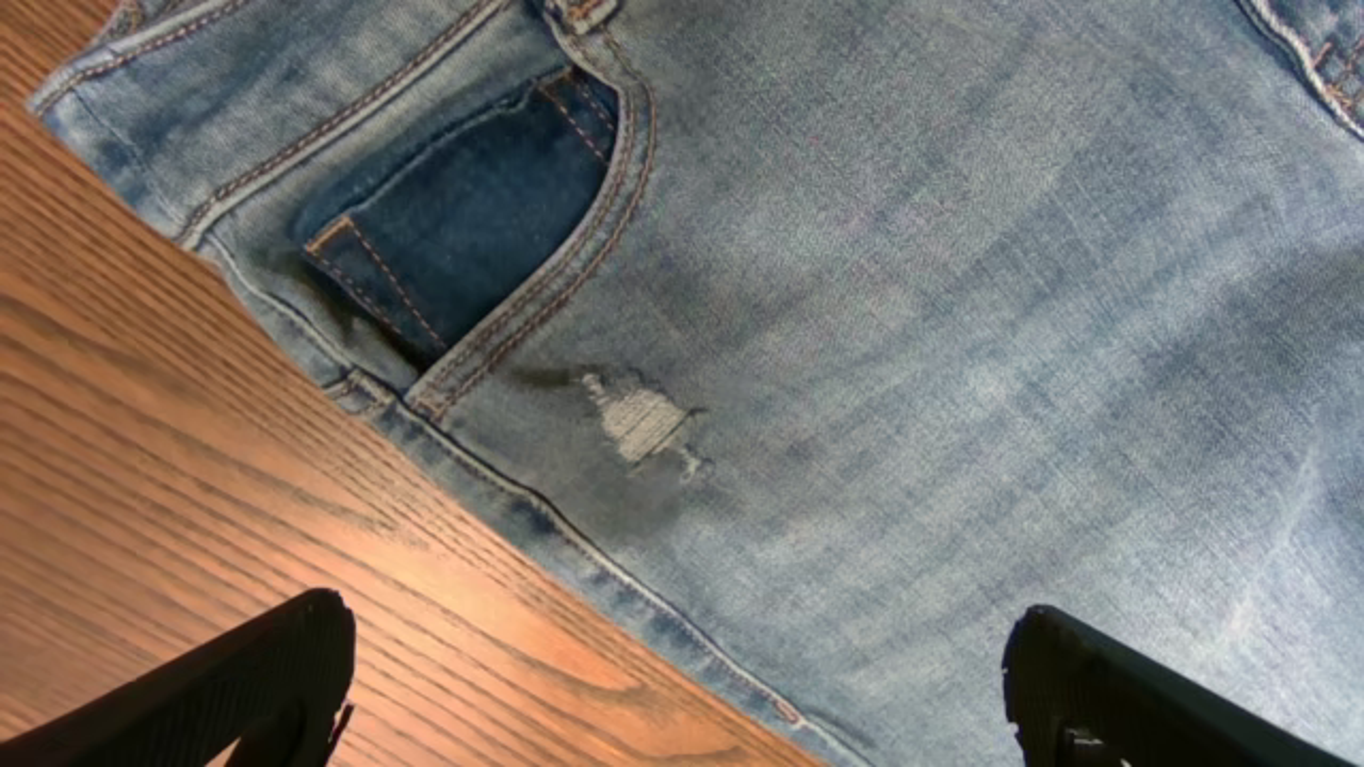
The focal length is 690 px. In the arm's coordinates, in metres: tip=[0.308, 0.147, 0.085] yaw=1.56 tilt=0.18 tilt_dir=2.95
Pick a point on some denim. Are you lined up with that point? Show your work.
Denim: at (911, 376)
Where the gripper would land: (669, 416)
Gap right in the picture ≈ 0.065 m
Gap up in the picture ≈ 0.012 m
Picture right, in the arm's axes = (cos(yaw), sin(yaw)) = (cos(1.56), sin(1.56)) = (0.011, 1.000)
Picture up, in the arm's axes = (-sin(yaw), cos(yaw)) = (-1.000, 0.011)
Move = gap right × picture right + gap up × picture up = 0.065 × (0.011, 1.000) + 0.012 × (-1.000, 0.011) = (-0.011, 0.065) m
New position = tip + move = (0.308, 0.147) + (-0.011, 0.065) = (0.297, 0.212) m
Length of the move = √((-0.011)² + 0.065²) = 0.066 m
Lined up (within 0.02 m)? 0.066 ≥ 0.02, so no
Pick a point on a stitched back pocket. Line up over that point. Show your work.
Stitched back pocket: at (461, 211)
Where the gripper would land: (669, 416)
Gap right in the picture ≈ -0.051 m
Gap up in the picture ≈ 0.052 m
Picture right, in the arm's axes = (cos(yaw), sin(yaw)) = (cos(1.56), sin(1.56)) = (0.011, 1.000)
Picture up, in the arm's axes = (-sin(yaw), cos(yaw)) = (-1.000, 0.011)
Move = gap right × picture right + gap up × picture up = -0.051 × (0.011, 1.000) + 0.052 × (-1.000, 0.011) = (-0.053, -0.050) m
New position = tip + move = (0.308, 0.147) + (-0.053, -0.050) = (0.255, 0.097) m
Length of the move = √((-0.053)² + (-0.050)²) = 0.073 m
Already lined up (within 0.02 m)? 0.073 ≥ 0.02, so no
